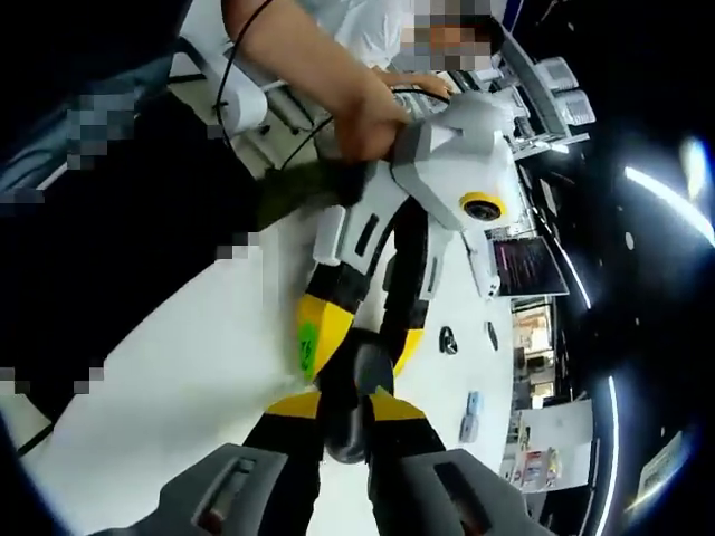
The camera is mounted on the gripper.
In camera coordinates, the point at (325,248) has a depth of 11.8 cm.
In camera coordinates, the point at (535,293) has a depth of 48.7 cm.
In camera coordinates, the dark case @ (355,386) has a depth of 12.3 cm.
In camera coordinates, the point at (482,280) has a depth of 50.2 cm.
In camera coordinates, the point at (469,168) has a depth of 9.3 cm.
